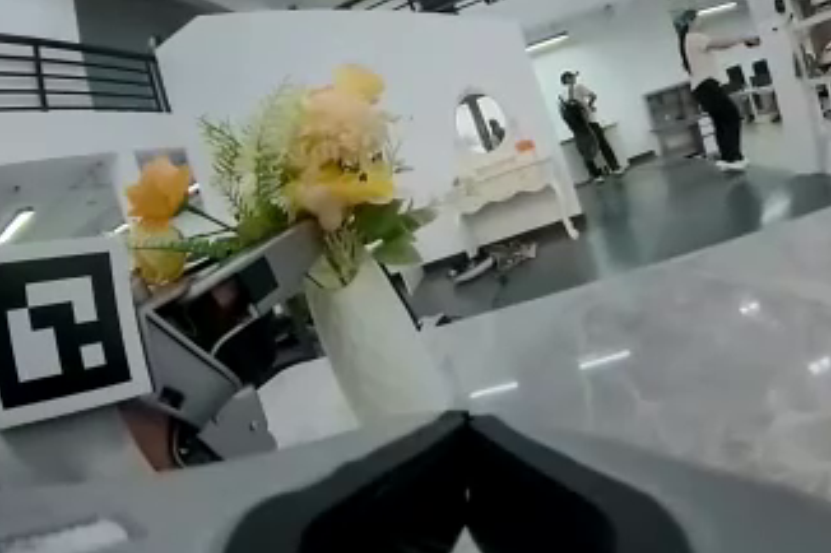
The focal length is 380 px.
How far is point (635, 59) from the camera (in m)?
5.393
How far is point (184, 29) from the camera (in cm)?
374.5
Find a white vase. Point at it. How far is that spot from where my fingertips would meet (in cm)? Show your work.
Where the fingertips would meet: pixel (439, 407), depth ≈ 10.7 cm
White vase: pixel (378, 352), depth ≈ 27.2 cm
Forward = object depth − fingertip depth = 27.2 − 10.7 = 16.5 cm
Right of the fingertips ≈ -5.5 cm
Down from the fingertips ≈ 4.1 cm
Total distance = √(forward² + right² + down²) = √(16.5² + (-5.5)² + 4.1²) = 17.9 cm
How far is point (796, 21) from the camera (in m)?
2.169
